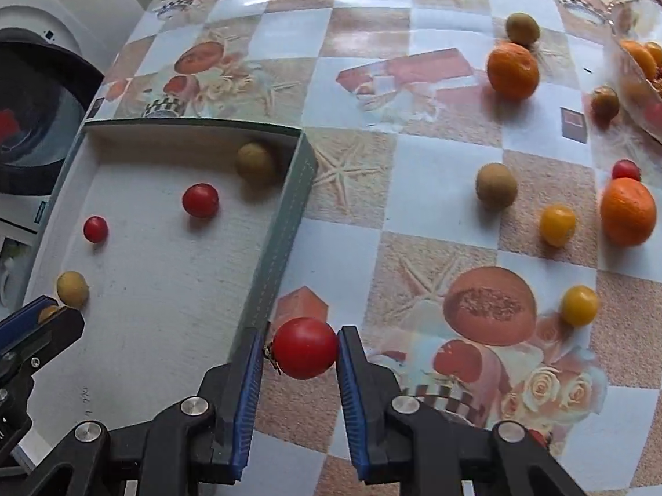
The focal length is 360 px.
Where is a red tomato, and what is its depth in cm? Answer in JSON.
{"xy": [304, 349], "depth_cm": 11.1}
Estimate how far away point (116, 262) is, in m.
0.240
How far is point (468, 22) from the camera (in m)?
0.210
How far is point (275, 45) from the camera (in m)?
0.256
